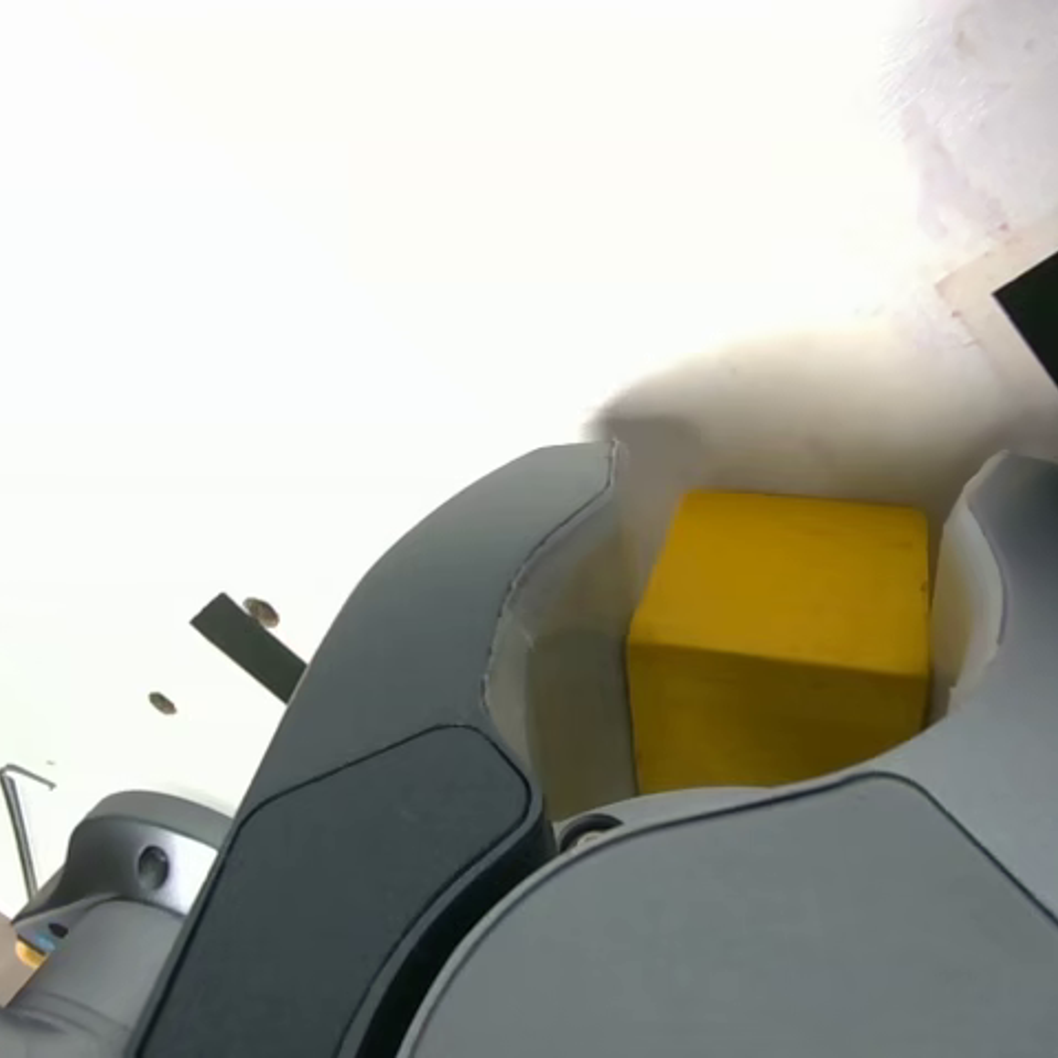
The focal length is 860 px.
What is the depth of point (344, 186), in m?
0.14
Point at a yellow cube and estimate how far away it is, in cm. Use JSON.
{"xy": [779, 629], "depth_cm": 11.1}
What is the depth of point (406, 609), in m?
0.09
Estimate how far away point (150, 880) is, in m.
0.27
